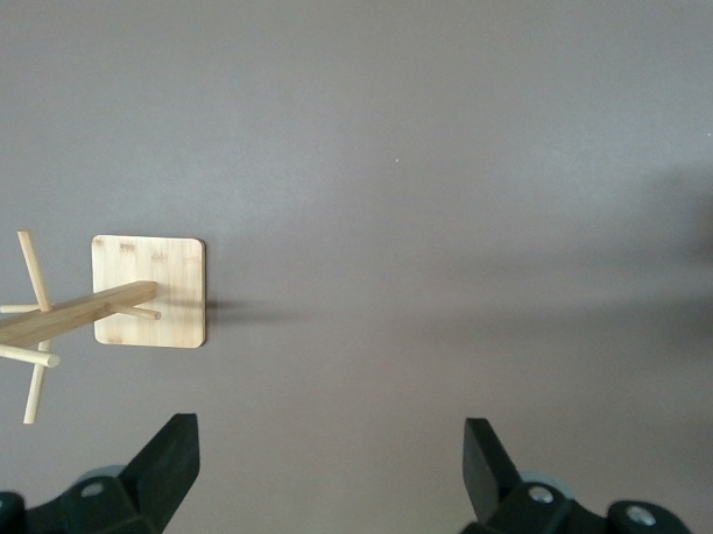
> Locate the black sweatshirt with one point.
I can't answer that: there isn't a black sweatshirt in the photo.
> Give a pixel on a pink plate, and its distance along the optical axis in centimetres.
I don't see the pink plate anywhere in the frame.
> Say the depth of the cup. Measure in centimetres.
I don't see the cup anywhere in the frame.
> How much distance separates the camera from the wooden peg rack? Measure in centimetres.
51 centimetres
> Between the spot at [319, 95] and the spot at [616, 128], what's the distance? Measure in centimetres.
42 centimetres
